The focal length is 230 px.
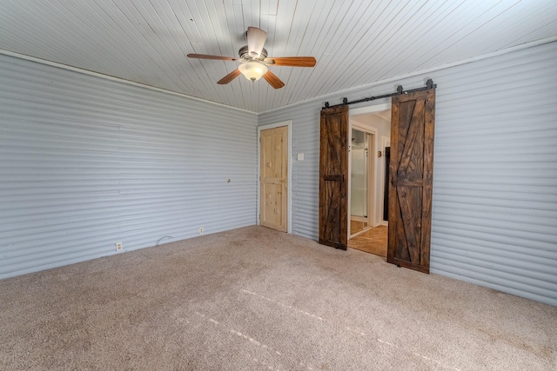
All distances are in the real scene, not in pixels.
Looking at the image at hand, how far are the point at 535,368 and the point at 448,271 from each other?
1438 mm

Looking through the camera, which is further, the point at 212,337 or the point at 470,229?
the point at 470,229

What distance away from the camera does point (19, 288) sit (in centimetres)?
252

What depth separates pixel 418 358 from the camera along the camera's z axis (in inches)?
64.1

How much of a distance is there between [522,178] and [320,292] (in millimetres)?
2497

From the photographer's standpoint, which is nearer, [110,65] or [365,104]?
[110,65]

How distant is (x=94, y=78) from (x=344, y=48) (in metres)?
3.49

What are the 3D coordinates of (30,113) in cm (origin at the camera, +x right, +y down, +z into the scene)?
(-311, -91, 286)

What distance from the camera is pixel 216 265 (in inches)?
127

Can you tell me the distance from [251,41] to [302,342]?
264 cm

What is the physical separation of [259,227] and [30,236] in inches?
145

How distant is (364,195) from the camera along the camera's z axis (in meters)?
5.43

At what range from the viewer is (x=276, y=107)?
16.3ft

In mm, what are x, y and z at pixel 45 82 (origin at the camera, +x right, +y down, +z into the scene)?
(-3007, -1326, 2938)

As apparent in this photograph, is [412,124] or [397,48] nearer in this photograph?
[397,48]

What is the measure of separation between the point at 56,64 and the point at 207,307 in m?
3.63

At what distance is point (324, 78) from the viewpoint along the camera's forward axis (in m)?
3.41

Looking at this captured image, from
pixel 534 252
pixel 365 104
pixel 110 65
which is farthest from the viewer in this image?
pixel 365 104

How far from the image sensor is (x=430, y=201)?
9.71ft

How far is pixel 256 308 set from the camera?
7.27ft

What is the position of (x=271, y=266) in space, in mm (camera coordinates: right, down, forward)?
(-92, 1141, 3205)

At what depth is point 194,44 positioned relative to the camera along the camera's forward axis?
254 cm

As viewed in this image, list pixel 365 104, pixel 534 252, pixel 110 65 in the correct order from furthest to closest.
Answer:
1. pixel 365 104
2. pixel 110 65
3. pixel 534 252
